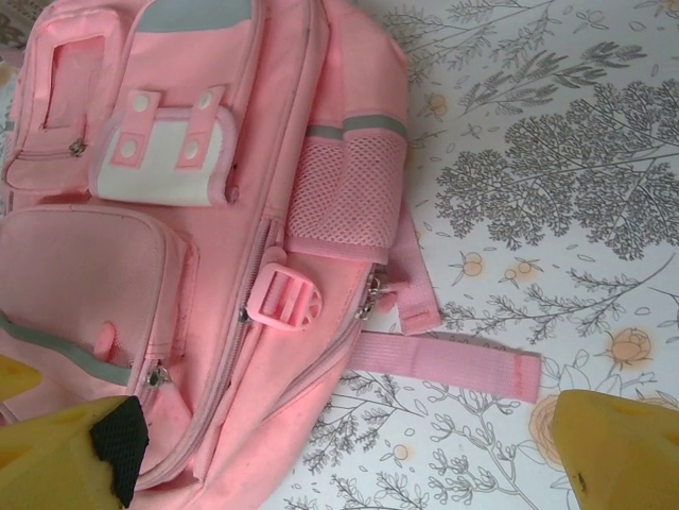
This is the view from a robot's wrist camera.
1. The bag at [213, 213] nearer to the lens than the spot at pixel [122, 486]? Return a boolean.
false
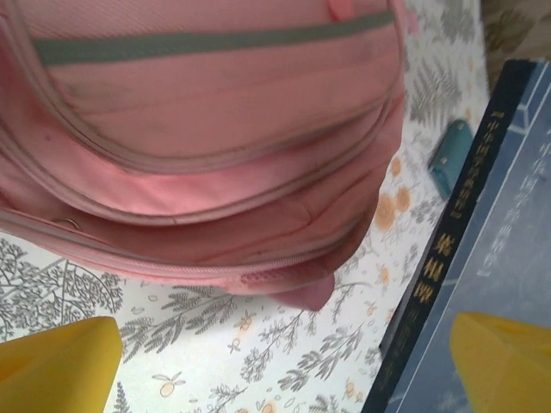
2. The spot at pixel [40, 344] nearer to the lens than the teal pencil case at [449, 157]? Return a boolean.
true
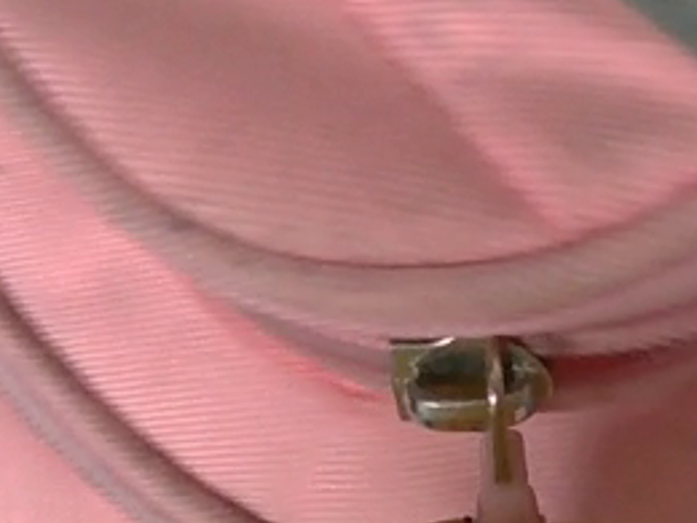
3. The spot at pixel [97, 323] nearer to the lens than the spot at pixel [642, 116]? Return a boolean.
false
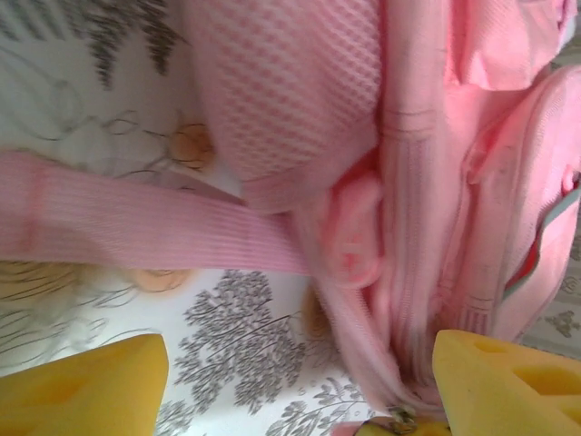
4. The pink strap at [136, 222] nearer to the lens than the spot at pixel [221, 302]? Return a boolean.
true
